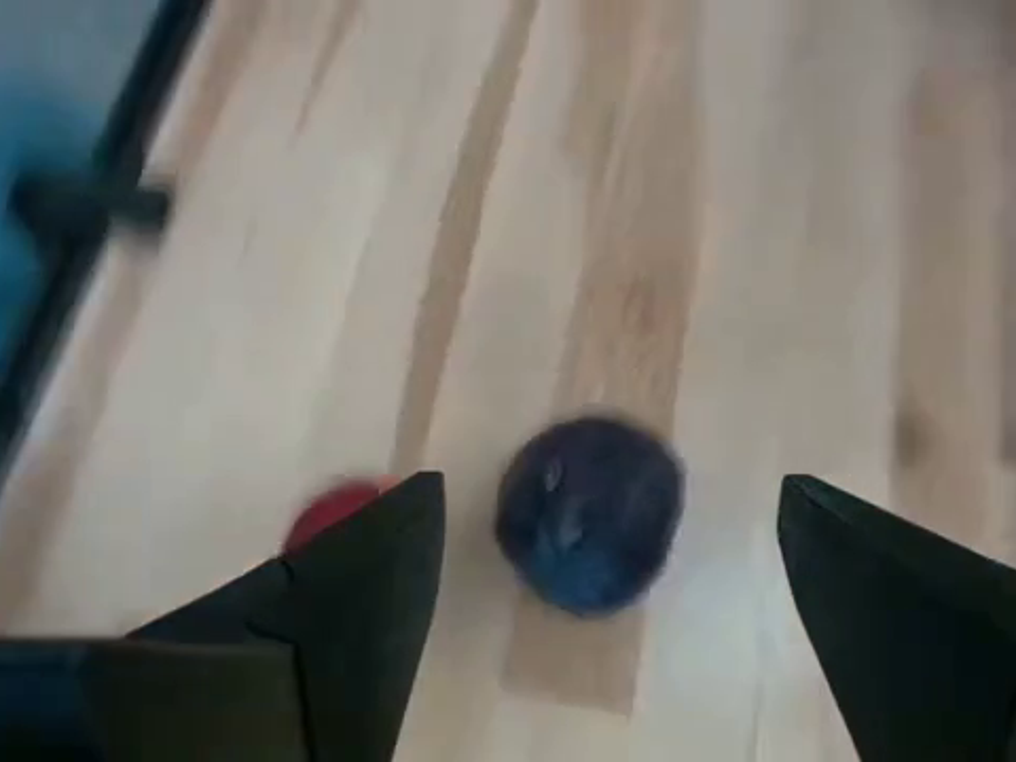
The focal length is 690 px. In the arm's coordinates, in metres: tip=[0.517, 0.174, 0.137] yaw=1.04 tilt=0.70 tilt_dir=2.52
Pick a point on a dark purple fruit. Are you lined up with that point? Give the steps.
Dark purple fruit: pixel (591, 515)
Where the gripper would land if lowered vertically: (562, 559)
Error right in the image ~ 0.008 m
Error up in the image ~ 0.012 m
Image right, in the arm's axes = (cos(yaw), sin(yaw)) = (cos(1.04), sin(1.04)) = (0.506, 0.862)
Image up, in the arm's axes = (-sin(yaw), cos(yaw)) = (-0.862, 0.506)
Move = error right * image right + error up * image up = 0.008 * (0.506, 0.862) + 0.012 * (-0.862, 0.506) = (-0.006, 0.013) m
New position = tip + move = (0.517, 0.174) + (-0.006, 0.013) = (0.511, 0.187) m
Length of the move = sqrt((-0.006)**2 + 0.013**2) = 0.014 m
Lined up (within 0.02 m)? 0.014 < 0.02, so yes
